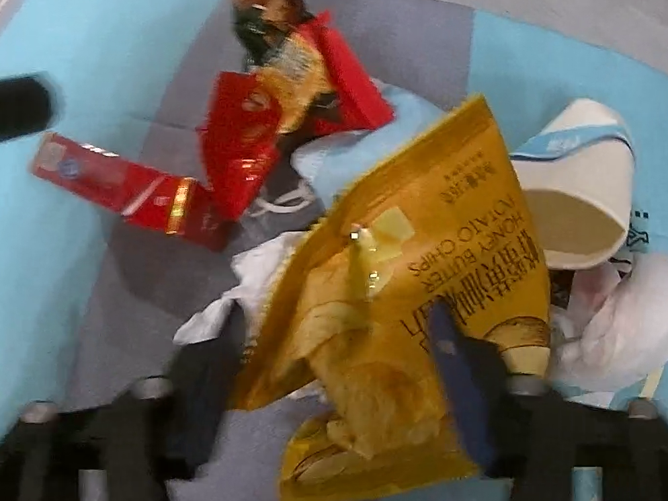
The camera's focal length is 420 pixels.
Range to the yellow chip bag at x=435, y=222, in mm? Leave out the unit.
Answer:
116
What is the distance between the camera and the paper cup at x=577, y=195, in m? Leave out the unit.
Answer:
0.133
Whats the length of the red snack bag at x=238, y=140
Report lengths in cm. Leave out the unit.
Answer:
6.5
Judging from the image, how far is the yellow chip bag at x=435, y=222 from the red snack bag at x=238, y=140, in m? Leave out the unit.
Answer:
0.096
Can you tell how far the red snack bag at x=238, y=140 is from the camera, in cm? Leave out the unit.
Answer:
17.1
